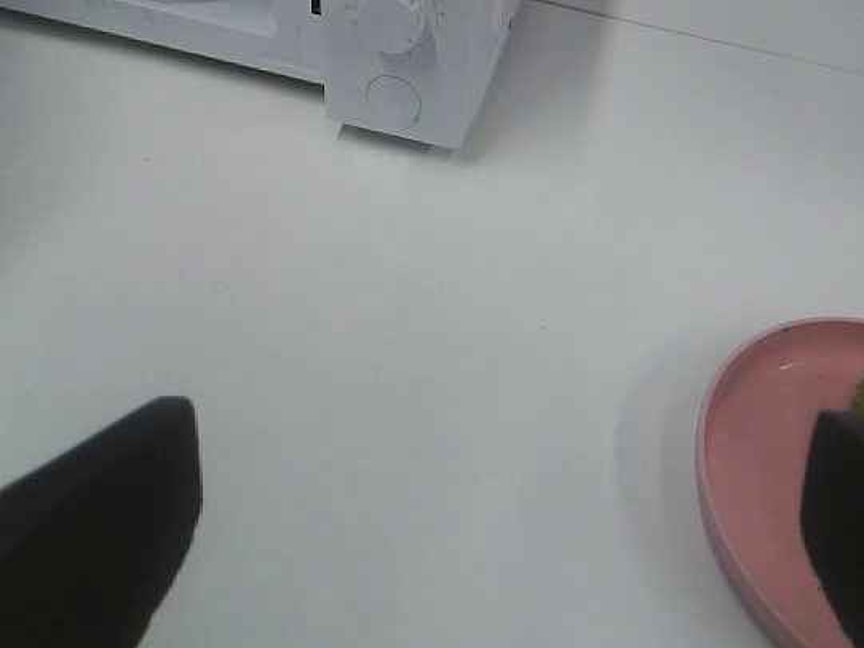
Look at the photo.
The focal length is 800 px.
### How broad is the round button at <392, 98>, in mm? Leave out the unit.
32

